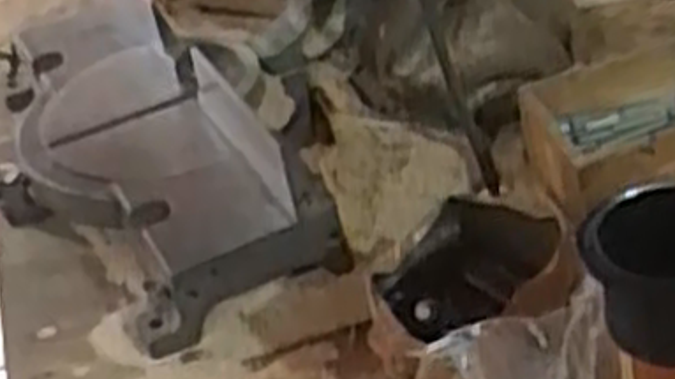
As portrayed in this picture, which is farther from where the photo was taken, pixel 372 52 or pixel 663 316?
pixel 372 52

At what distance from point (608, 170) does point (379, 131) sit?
0.710 ft

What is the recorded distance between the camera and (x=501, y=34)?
95.2 centimetres

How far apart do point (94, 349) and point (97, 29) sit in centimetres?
35.1

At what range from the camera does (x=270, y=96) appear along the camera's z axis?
102.7 centimetres

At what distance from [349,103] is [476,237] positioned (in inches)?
9.49

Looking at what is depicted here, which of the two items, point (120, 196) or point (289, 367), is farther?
point (120, 196)

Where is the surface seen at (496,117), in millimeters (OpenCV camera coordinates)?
(122, -56, 994)

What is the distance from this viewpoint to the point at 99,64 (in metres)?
1.096

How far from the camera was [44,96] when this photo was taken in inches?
43.44

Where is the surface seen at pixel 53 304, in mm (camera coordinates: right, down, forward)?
(-209, 85, 974)

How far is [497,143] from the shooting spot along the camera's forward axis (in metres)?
1.002

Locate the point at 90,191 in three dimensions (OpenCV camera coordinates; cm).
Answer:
(-18.2, 0.2, 97.7)

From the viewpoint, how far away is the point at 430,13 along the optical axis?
98.4cm

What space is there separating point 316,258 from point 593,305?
0.247m

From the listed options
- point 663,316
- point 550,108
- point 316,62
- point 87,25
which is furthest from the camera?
point 87,25

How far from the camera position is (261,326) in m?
0.900

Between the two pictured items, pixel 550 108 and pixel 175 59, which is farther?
pixel 175 59

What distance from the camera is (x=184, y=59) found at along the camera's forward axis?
1.032 meters

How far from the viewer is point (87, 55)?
1.157 m

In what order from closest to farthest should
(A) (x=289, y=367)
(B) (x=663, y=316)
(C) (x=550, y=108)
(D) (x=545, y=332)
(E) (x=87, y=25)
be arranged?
1. (B) (x=663, y=316)
2. (D) (x=545, y=332)
3. (A) (x=289, y=367)
4. (C) (x=550, y=108)
5. (E) (x=87, y=25)

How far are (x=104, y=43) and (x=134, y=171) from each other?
19.1 cm

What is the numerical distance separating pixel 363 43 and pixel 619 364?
1.322 ft
